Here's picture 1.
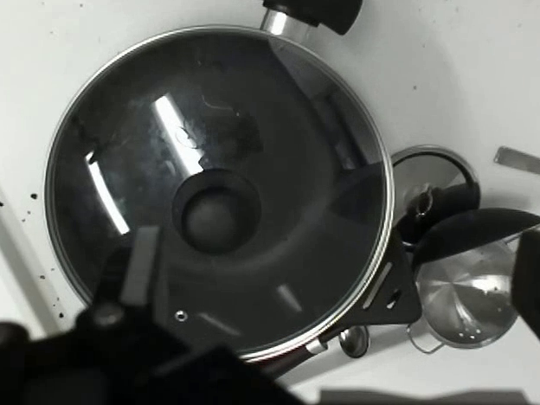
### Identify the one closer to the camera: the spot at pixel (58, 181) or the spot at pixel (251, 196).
the spot at pixel (251, 196)

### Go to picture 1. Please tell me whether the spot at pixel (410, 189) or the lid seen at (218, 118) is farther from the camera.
the spot at pixel (410, 189)

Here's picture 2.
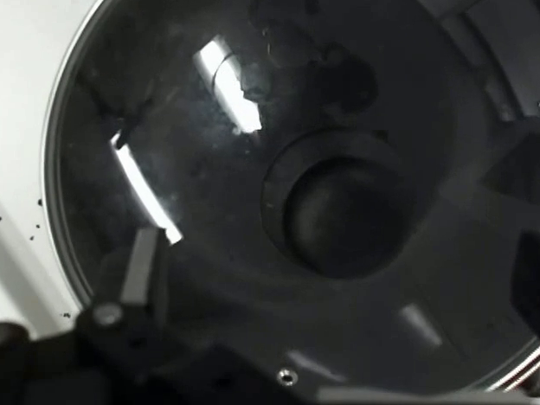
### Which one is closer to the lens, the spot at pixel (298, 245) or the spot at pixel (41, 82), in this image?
the spot at pixel (298, 245)

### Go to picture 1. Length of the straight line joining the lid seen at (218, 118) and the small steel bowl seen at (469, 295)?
about 9.4 inches

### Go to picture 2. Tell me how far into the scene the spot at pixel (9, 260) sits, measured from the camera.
about 16.2 inches

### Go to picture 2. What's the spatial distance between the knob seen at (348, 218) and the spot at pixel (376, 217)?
about 0.4 inches

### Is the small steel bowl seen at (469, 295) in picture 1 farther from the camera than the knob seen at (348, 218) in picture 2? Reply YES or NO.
YES

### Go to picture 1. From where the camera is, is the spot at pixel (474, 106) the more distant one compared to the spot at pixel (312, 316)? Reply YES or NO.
YES

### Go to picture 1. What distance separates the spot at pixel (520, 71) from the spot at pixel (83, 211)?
about 14.8 inches

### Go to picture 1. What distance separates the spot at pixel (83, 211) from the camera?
about 19.2 inches

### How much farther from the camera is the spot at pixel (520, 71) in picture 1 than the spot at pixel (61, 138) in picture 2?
9.9 inches

